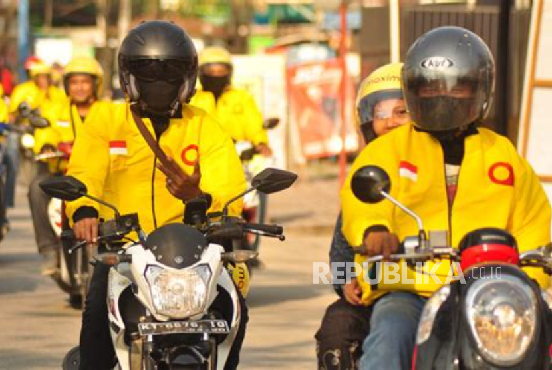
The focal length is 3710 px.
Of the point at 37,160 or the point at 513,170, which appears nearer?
the point at 513,170

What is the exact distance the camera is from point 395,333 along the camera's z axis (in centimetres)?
1280

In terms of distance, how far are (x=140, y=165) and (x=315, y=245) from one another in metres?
23.2

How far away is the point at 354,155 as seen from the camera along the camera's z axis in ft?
207

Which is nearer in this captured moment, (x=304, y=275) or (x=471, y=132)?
(x=471, y=132)

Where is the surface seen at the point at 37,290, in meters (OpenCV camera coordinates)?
(-1.92, 0.85, 29.79)

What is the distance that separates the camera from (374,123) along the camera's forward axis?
1700 cm

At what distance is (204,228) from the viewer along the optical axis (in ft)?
47.7

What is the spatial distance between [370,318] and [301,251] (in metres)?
23.8

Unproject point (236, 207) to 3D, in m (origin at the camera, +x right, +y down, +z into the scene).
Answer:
(-0.17, 0.09, 15.59)

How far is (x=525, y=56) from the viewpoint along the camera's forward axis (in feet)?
113

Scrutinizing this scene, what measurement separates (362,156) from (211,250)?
712 mm

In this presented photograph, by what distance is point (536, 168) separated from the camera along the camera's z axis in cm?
2954

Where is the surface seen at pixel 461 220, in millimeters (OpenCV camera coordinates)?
(673, 129, 13467)

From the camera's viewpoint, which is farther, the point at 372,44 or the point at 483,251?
the point at 372,44

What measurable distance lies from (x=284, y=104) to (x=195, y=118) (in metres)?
43.3

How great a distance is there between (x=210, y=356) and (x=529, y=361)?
216cm

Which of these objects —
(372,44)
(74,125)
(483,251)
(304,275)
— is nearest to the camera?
(483,251)

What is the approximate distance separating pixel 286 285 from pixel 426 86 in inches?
691

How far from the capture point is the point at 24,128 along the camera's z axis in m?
29.8

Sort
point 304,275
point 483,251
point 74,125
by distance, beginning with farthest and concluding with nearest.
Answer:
point 304,275 > point 74,125 > point 483,251

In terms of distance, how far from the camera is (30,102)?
1966 inches

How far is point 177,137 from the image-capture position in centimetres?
1616
